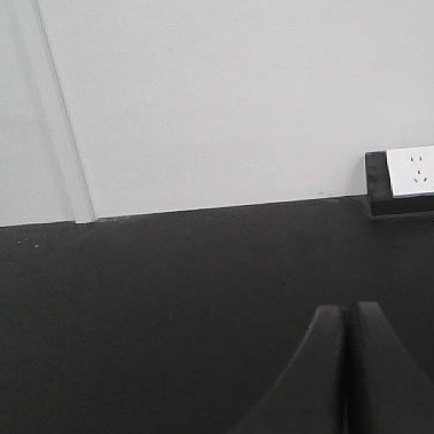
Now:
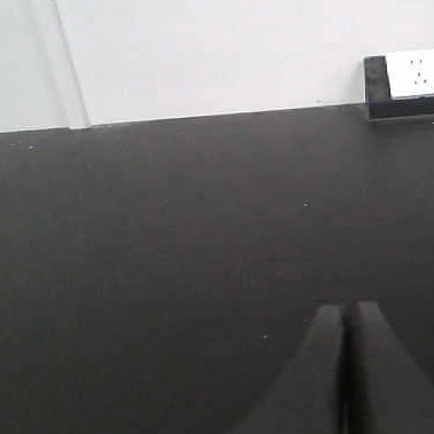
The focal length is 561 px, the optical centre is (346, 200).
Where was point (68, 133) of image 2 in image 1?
[73, 227]
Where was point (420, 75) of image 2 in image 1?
[420, 173]
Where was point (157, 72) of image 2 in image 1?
[163, 167]
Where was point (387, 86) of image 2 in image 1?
[388, 183]
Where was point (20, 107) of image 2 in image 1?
[27, 201]
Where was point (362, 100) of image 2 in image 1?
[363, 192]
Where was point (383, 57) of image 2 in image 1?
[383, 153]
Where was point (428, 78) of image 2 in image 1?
[428, 176]
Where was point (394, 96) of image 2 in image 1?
[395, 194]
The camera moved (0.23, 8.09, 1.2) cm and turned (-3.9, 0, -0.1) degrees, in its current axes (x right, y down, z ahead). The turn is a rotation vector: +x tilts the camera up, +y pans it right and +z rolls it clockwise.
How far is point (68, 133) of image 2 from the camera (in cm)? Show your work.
Same point in image 1: (73, 227)
Lens distortion: small
Without the rotation = (73, 227) rotated by (3.9, 0, 0.1) degrees = (73, 188)
Shift in y = 188 - 133 = 55 px
Pixels from centre = 188 - 200 = -12 px
Depth = (focal length · move down - pixels from centre · move ahead) / shift = (561 · 8.09 - (-12) · 1.2) / 55 = (4538.49 - (-14.4)) / 55 = 4552.89 / 55 = 82.8 cm
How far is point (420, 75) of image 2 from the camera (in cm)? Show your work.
Same point in image 1: (420, 173)
Lens distortion: small
Without the rotation = (420, 173) rotated by (3.9, 0, 0.1) degrees = (420, 135)
Shift in y = 135 - 75 = 60 px
Pixels from centre = 135 - 200 = -65 px
Depth = (focal length · move down - pixels from centre · move ahead) / shift = (561 · 8.09 - (-65) · 1.2) / 60 = (4538.49 - (-78)) / 60 = 4616.49 / 60 = 76.9 cm
